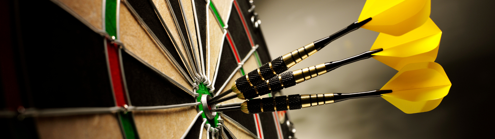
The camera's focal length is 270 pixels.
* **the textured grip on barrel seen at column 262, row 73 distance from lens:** 17 centimetres
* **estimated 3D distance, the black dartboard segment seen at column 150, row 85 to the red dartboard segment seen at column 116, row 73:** 2 centimetres
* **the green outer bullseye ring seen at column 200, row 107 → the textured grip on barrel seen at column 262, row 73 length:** 5 centimetres
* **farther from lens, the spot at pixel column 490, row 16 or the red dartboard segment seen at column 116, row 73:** the spot at pixel column 490, row 16
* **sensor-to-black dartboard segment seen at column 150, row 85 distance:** 15 centimetres
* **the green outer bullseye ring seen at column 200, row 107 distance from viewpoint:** 19 centimetres
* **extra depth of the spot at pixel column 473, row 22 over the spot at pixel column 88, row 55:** 15 centimetres
